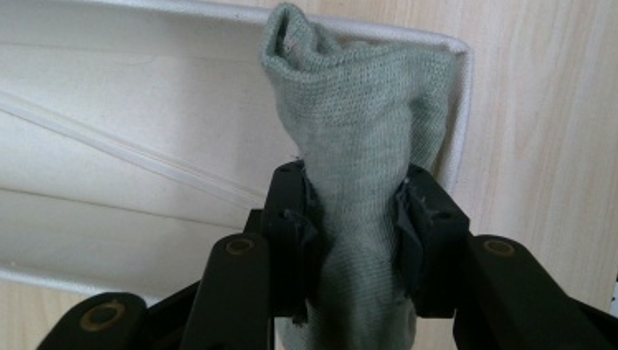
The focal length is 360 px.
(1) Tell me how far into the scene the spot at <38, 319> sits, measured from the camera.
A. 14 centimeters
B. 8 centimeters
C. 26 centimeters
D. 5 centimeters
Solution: C. 26 centimeters
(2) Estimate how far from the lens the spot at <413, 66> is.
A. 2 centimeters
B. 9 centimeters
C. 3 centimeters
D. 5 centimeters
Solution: B. 9 centimeters
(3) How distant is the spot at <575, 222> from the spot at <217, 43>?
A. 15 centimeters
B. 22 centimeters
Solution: B. 22 centimeters
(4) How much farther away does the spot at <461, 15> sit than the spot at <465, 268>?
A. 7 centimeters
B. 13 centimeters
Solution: B. 13 centimeters
